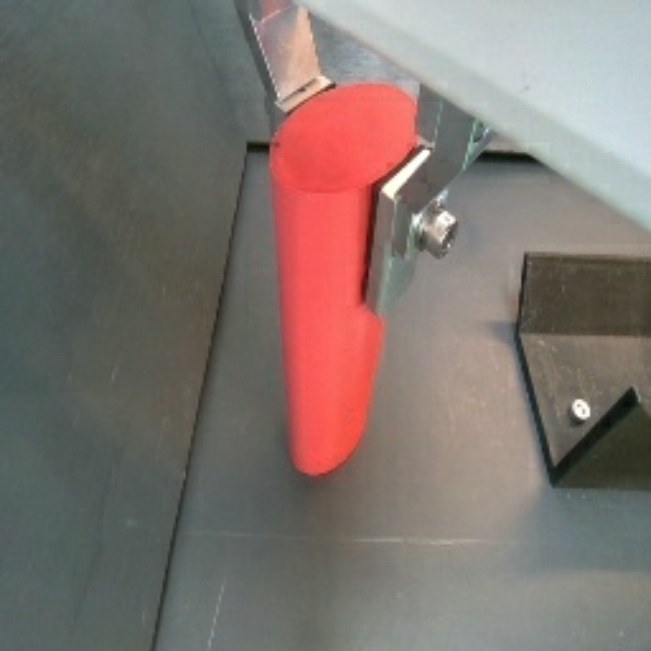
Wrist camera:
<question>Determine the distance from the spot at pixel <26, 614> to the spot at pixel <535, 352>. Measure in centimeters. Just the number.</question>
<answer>28.5</answer>
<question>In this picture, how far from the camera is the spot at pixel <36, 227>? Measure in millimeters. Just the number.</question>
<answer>191</answer>
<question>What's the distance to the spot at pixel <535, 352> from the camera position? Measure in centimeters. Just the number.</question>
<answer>26.0</answer>
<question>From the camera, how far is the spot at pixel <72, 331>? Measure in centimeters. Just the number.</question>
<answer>19.2</answer>
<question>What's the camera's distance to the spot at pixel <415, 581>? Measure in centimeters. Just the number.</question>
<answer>20.4</answer>
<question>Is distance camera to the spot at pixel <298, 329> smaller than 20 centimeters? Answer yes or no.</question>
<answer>yes</answer>
